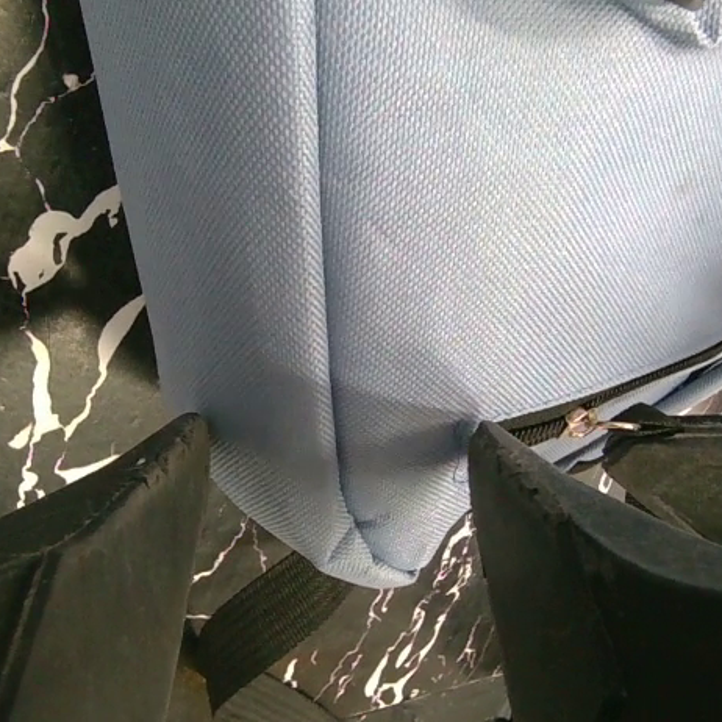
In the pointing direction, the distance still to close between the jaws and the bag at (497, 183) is 16 mm.
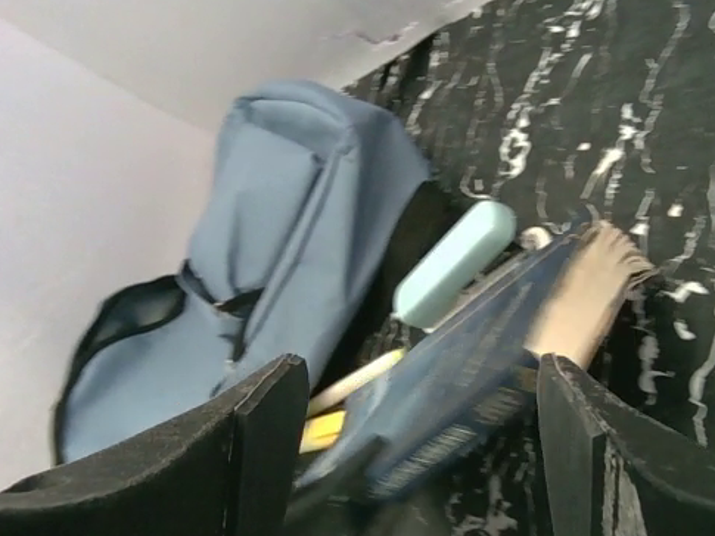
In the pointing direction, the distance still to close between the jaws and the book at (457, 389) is 34 mm.
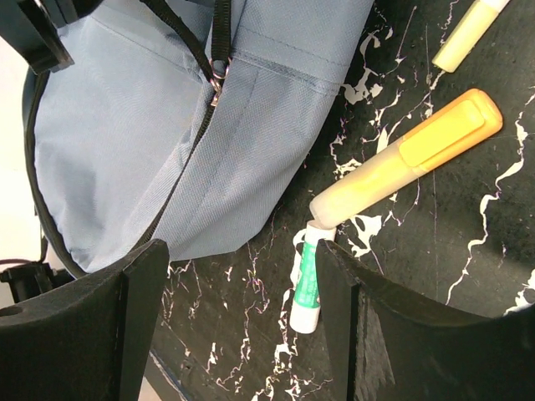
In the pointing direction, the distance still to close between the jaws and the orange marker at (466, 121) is 52 mm.
